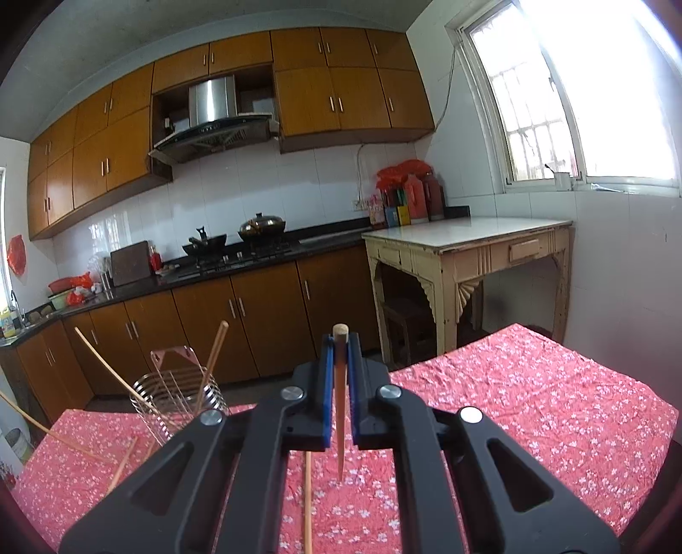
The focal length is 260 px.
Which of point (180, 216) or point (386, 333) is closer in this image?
point (386, 333)

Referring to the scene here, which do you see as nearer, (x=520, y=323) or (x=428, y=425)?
(x=428, y=425)

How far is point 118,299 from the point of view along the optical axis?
118.5cm

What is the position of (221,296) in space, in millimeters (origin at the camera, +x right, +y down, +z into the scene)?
(-654, 101, 1347)

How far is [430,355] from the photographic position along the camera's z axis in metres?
1.312

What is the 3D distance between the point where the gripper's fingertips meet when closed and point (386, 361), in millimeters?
1536

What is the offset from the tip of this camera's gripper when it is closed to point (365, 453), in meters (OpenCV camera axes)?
(0.034, 0.203, 0.171)

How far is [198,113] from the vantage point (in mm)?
1311

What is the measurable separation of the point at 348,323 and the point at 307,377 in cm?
149.0

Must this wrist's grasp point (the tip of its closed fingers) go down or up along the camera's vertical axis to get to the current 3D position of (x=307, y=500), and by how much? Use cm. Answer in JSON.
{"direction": "down", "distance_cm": 22.8}

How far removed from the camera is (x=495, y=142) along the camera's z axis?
1.223 metres

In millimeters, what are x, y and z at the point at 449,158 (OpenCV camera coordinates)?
(787, -862, 1638)

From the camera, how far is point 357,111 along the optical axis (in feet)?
4.930

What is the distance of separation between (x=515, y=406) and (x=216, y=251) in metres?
1.659

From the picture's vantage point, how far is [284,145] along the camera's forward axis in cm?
162.2

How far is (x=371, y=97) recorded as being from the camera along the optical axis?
1.500 metres

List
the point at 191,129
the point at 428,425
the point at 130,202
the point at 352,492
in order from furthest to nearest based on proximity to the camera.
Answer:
1. the point at 130,202
2. the point at 191,129
3. the point at 352,492
4. the point at 428,425

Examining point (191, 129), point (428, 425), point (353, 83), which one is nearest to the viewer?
point (428, 425)

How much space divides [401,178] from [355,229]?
0.538 m

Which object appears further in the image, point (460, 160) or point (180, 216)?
point (180, 216)

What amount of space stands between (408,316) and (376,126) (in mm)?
1274

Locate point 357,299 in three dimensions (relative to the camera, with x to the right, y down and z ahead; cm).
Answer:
(10.2, 12.7, 154.0)

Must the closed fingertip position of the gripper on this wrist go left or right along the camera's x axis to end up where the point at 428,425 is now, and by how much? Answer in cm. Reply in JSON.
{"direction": "right", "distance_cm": 2.4}

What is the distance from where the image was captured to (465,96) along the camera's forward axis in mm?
1233

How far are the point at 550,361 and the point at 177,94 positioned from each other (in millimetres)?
2373

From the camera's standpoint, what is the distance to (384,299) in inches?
58.29

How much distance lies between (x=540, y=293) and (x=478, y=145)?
0.953m
